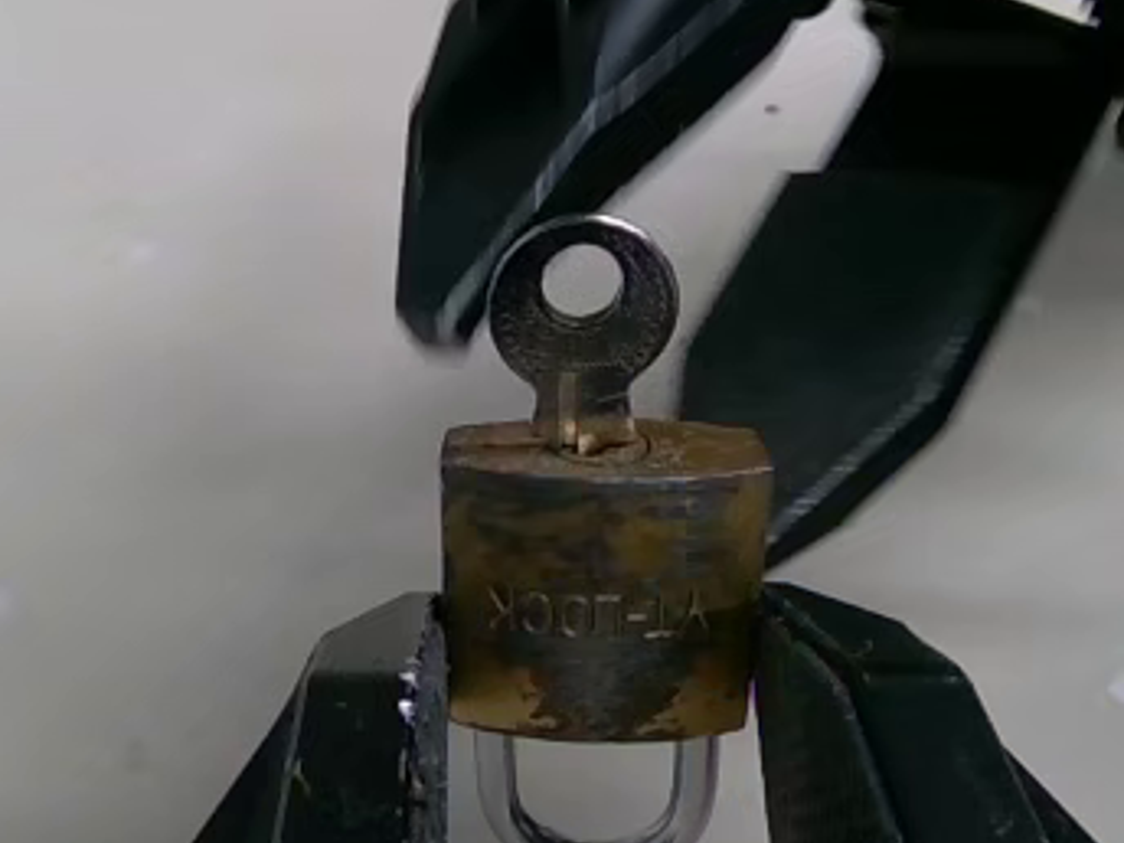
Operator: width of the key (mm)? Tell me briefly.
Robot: For the key, the width is 13 millimeters.
